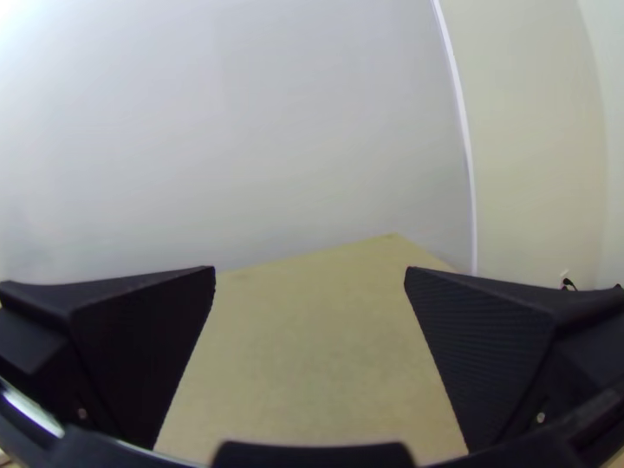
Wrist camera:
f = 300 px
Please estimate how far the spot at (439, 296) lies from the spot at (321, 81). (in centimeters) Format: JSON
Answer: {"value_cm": 58.8}
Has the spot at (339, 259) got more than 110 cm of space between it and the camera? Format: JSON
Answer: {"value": false}
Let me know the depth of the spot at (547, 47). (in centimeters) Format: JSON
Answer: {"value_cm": 46.4}
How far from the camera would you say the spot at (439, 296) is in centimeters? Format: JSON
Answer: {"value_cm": 8.3}
